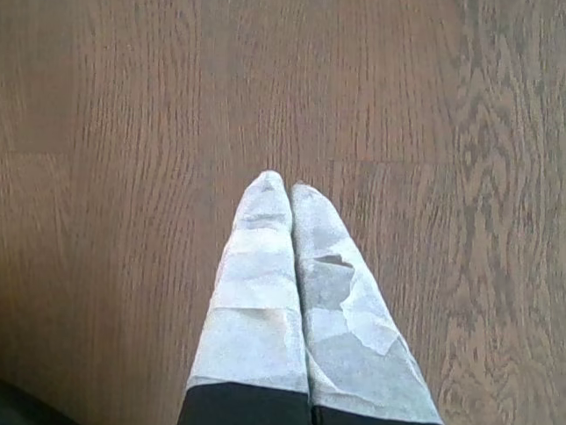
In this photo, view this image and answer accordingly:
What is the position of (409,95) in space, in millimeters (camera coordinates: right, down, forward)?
(118, -112, 557)

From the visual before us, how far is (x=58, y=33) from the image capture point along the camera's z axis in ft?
1.72

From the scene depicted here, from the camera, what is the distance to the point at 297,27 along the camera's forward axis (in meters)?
0.54

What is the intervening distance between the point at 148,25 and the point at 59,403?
0.38 meters

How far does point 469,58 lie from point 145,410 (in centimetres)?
46.9

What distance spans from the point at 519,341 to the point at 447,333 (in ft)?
0.24

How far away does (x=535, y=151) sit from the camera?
0.57 meters

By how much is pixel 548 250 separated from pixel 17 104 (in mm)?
538

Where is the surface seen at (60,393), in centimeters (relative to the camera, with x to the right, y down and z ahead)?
(-22.6, 18.3, 54.7)

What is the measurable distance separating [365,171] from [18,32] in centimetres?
35.6

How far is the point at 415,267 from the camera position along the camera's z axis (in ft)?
1.86

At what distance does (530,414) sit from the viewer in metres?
0.59

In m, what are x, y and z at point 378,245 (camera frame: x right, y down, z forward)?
(0.091, 0.033, 0.565)

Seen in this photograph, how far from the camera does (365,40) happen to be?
1.806 ft

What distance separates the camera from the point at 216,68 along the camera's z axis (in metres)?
0.54

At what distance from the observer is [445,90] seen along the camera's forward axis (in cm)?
56.0

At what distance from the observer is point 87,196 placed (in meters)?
0.54

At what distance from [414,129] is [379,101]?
43 millimetres
